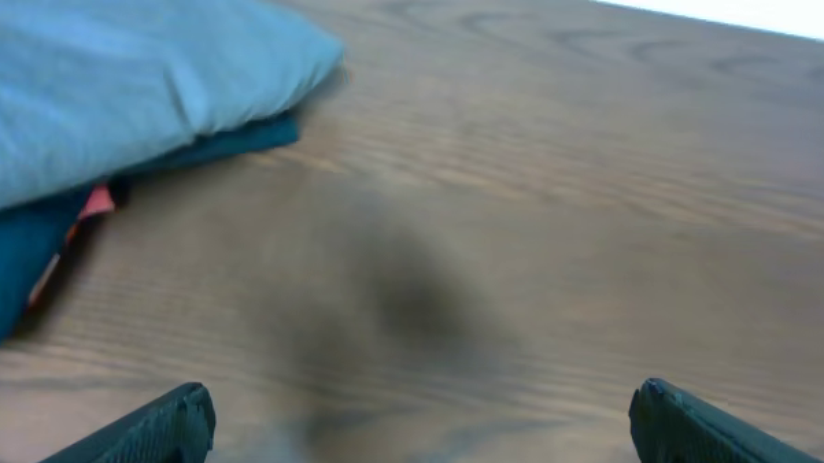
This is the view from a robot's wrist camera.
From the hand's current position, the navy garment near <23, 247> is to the left.
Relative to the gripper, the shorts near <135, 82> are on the left.
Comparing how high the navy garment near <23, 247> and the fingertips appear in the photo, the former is higher.
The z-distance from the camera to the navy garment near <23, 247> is 24.9 cm.
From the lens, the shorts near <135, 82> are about 25.4 cm away.
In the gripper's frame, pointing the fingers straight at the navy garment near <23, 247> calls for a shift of 22.6 cm left and 3.7 cm down.
